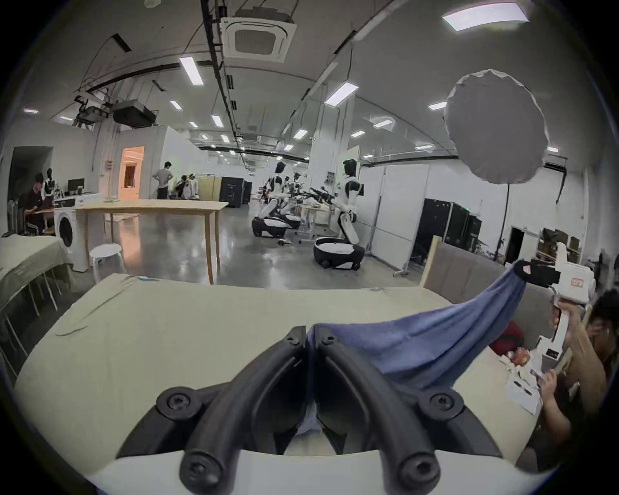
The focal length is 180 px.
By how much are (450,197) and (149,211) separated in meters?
7.83

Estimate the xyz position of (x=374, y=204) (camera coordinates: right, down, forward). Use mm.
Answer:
(1266, -856, 3394)

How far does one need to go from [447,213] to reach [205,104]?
29.266 ft

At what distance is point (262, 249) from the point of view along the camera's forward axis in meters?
2.95

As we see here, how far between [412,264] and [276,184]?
10.431 ft

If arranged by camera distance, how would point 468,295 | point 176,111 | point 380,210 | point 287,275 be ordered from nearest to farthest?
1. point 468,295
2. point 287,275
3. point 380,210
4. point 176,111

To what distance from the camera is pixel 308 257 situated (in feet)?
9.42

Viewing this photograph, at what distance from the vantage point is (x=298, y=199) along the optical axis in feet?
15.21

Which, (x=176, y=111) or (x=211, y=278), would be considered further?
(x=176, y=111)

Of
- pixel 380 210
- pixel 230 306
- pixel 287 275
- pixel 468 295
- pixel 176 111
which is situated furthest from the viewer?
pixel 176 111

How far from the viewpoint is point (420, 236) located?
399.1 cm

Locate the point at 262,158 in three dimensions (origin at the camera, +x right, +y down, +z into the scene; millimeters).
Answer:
(-2096, -4016, 7384)

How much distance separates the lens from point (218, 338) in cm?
49.1

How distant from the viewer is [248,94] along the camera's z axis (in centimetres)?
538.3

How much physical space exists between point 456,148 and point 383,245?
7.505 feet

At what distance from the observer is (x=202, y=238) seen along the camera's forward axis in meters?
3.15

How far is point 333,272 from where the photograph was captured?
244.6 cm

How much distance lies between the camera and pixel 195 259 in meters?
2.23

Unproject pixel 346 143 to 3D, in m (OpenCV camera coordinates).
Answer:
(1.206, -3.470, 5.360)

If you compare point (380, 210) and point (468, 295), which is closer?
point (468, 295)

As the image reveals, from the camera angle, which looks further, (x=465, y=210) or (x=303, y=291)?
(x=465, y=210)

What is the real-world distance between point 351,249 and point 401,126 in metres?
7.35

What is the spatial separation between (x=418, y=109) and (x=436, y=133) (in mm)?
1870
